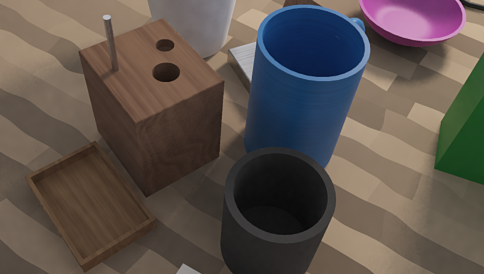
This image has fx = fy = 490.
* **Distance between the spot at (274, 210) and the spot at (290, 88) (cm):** 8.8
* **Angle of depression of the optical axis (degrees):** 52
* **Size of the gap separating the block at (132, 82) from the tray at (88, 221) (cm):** 0.6
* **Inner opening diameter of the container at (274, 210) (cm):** 5.1
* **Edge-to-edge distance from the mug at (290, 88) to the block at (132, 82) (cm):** 2.0
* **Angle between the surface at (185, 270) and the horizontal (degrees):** 0
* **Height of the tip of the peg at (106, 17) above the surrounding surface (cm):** 3.8
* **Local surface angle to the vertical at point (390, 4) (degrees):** 66
